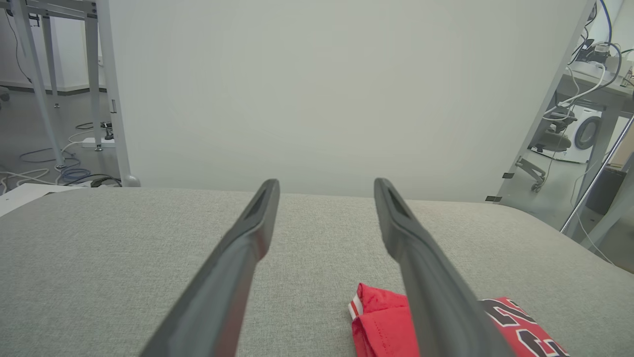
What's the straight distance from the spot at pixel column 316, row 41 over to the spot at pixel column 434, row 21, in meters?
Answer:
0.297 meters
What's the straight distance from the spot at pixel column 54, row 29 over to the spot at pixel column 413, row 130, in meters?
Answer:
3.056 meters
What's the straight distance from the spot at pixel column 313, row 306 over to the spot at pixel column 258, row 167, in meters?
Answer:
0.499 meters
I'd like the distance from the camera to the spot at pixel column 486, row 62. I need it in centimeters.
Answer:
64.0 centimeters
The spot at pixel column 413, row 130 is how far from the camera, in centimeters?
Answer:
70.1 centimeters
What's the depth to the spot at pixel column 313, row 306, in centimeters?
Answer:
26.0 centimeters
